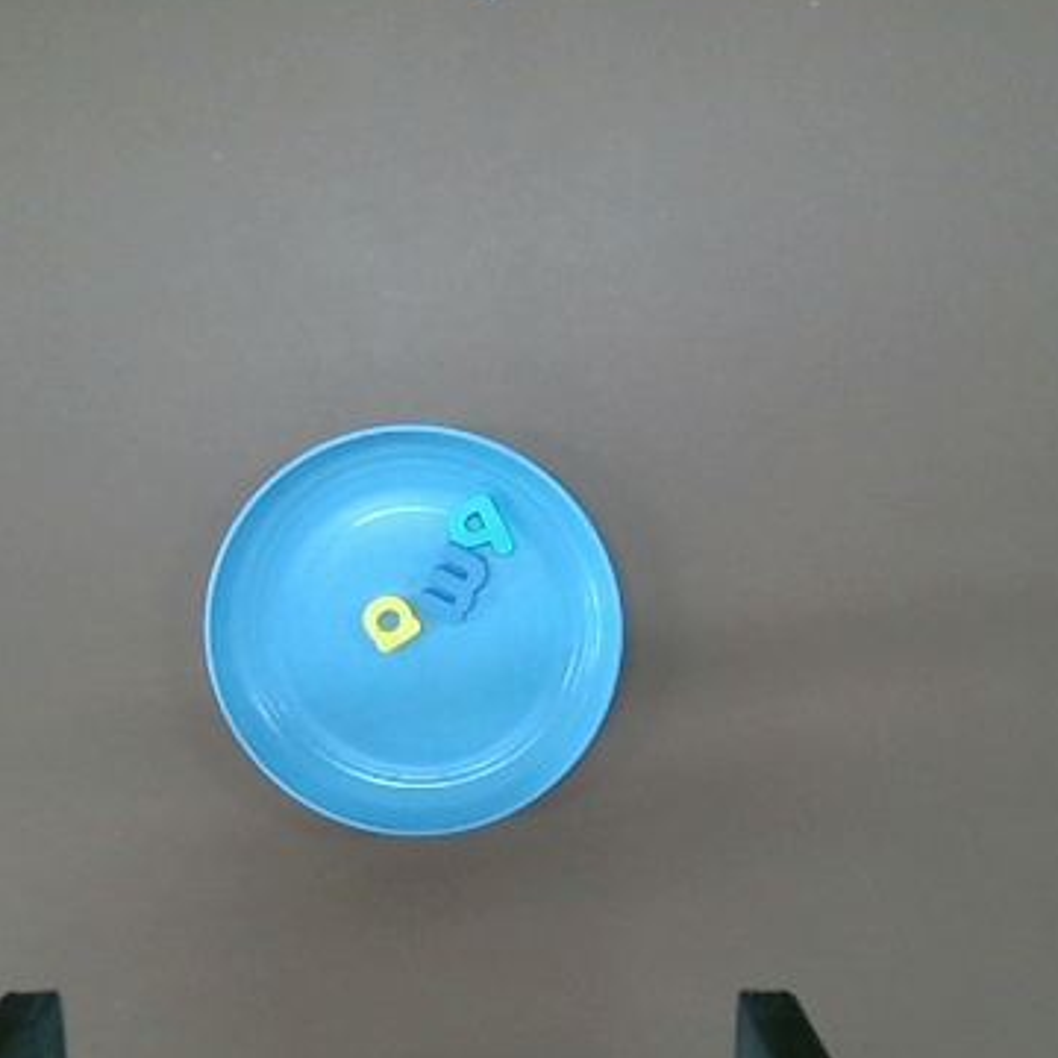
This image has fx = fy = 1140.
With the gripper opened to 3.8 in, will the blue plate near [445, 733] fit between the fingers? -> no
